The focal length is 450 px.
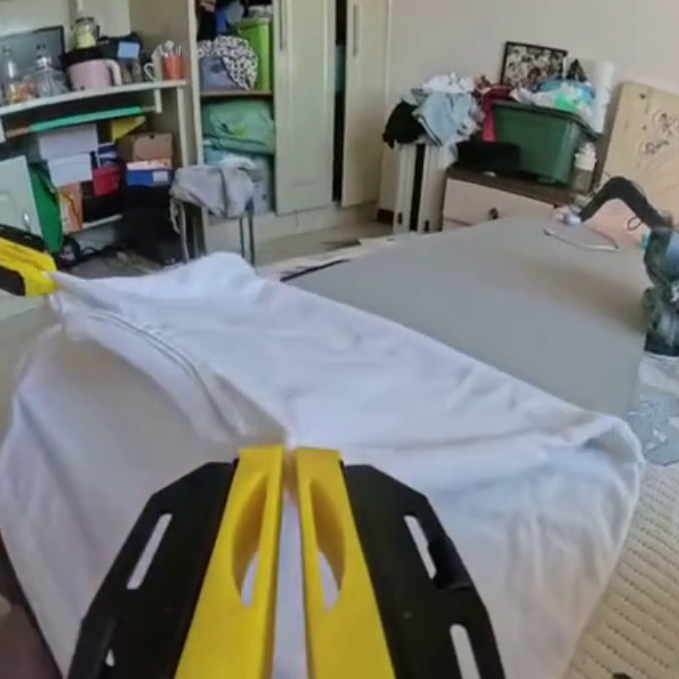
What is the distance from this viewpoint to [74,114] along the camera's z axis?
6.127ft

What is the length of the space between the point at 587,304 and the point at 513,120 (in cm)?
172.3

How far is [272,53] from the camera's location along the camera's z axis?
2294 millimetres

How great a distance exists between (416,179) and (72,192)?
5.828ft

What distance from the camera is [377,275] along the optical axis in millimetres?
706

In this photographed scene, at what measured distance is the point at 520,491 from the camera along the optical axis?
1.081ft

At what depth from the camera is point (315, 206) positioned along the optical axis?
9.517ft

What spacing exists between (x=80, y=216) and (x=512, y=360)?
7.870 ft

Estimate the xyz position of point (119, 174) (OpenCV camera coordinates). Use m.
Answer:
(-1.158, -0.956, 2.261)

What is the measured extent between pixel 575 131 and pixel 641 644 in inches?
90.78

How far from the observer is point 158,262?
88.28 inches

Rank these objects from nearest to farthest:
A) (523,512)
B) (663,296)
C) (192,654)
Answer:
(192,654) → (523,512) → (663,296)

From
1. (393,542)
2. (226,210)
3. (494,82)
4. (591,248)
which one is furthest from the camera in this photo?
(494,82)

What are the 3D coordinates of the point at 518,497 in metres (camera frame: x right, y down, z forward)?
(0.143, 0.116, 0.324)

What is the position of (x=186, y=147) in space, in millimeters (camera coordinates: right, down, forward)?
(-751, -1021, 2198)

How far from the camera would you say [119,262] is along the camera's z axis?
7.898ft

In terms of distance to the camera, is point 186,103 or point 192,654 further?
point 186,103

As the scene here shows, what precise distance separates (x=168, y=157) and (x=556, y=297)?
6.878 ft

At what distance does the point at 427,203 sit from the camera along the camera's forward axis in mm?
2342

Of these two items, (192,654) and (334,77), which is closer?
(192,654)

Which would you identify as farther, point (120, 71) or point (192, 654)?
point (120, 71)

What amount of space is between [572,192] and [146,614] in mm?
2319

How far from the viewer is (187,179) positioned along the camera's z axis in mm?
1727
